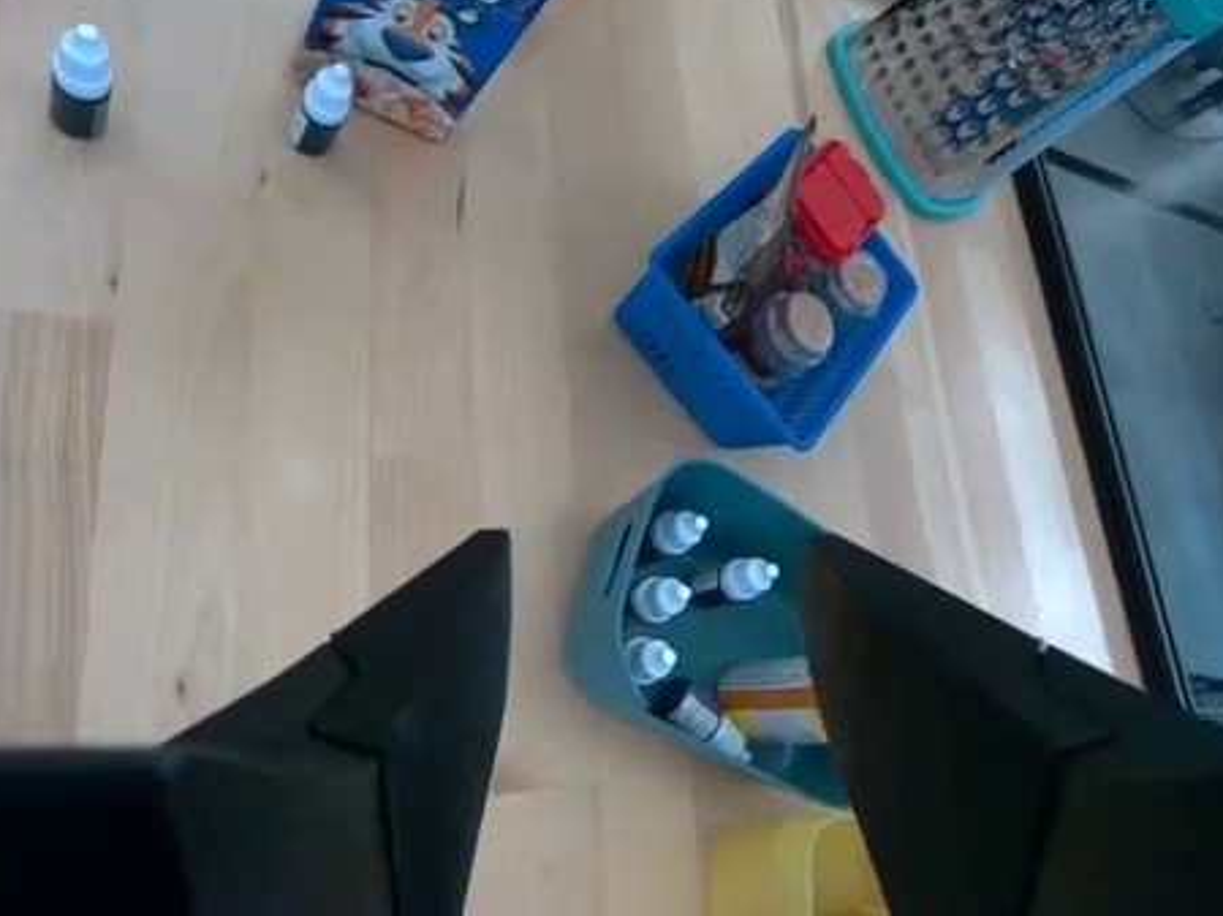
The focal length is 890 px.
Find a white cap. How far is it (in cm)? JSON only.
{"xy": [82, 50], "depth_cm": 29.8}
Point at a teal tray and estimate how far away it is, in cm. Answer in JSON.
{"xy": [746, 631], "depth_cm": 41.8}
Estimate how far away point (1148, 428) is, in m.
2.461
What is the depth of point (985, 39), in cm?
53.8
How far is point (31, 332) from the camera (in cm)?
30.1
